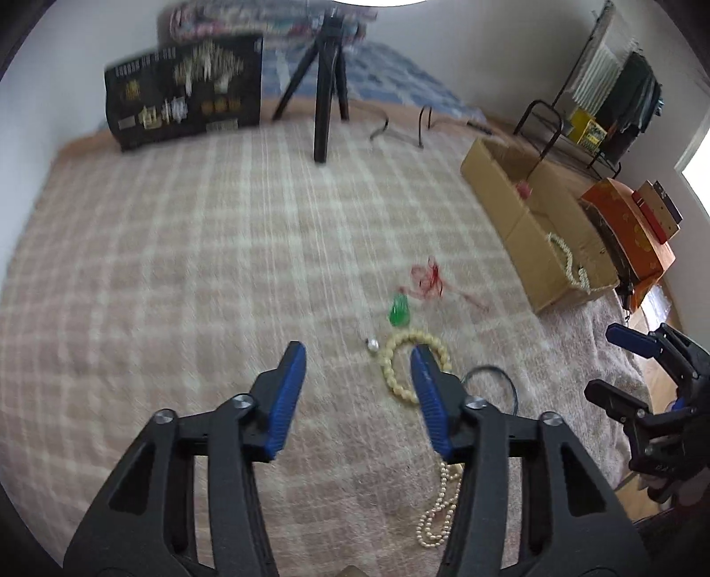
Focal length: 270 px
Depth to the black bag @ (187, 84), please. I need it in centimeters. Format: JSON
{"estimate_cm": 24.1}

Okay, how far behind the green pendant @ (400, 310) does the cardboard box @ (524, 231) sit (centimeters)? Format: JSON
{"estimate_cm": 3.8}

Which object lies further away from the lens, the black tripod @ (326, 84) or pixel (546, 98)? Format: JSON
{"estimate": "pixel (546, 98)"}

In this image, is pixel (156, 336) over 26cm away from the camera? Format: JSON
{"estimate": false}

